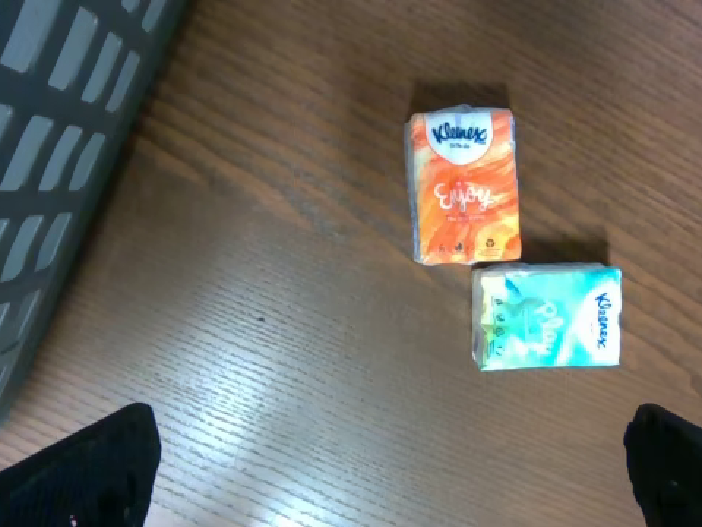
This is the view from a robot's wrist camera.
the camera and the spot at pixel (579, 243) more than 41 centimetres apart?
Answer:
nope
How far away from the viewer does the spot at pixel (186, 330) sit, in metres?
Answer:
Approximately 0.263 metres.
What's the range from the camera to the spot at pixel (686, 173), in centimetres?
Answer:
Maybe 25.5 centimetres.
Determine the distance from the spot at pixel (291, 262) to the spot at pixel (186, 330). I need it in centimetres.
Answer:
Around 6.7 centimetres, point to point.
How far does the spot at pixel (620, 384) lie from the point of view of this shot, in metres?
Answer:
The depth is 0.266 metres.
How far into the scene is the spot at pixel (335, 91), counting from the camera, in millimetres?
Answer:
That's 251 millimetres.
